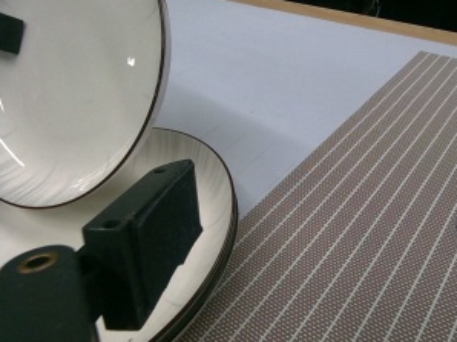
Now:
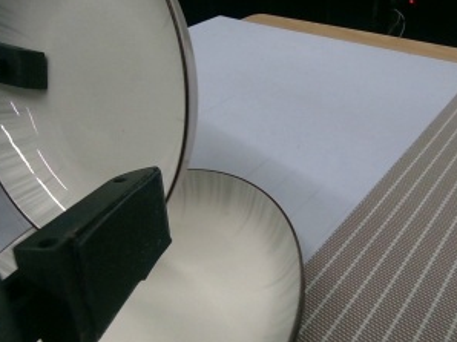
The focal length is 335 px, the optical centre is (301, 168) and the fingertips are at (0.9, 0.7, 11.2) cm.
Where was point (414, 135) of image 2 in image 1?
[362, 101]
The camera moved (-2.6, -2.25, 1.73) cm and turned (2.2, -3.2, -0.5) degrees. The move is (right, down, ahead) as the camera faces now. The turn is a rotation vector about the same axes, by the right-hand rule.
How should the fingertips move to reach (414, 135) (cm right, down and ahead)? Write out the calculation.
Match in image 1: (362, 101)
Lens distortion: small
Corrected for the turn = (362, 101) rotated by (-2.2, 3.2, 0.5) degrees = (382, 114)
Shift in x = 382 - 414 = -32 px
Pixels from centre = 382 - 301 = 81 px
Depth = (focal length · move right - pixels from centre · move ahead) / shift = (335 · (-2.6) - 81 · 1.73) / (-32) = (-871 - 140.13) / (-32) = -1011.13 / (-32) = 31.6 cm
Right of the camera = (x - centre x) · depth / focal length = (414 - 301) · 31.6 / 335 = 10.7 cm
Down from the camera = (y - centre y) · depth / focal length = (135 - 168) · 31.6 / 335 = -3.1 cm
From the fingertips = (right, down, depth) - fingertips = (10.7, -3.1, 31.6) - (0.9, 0.7, 11.2) = (9.8, -3.8, 20.4) cm
Would the fingertips close on that exact spot? no
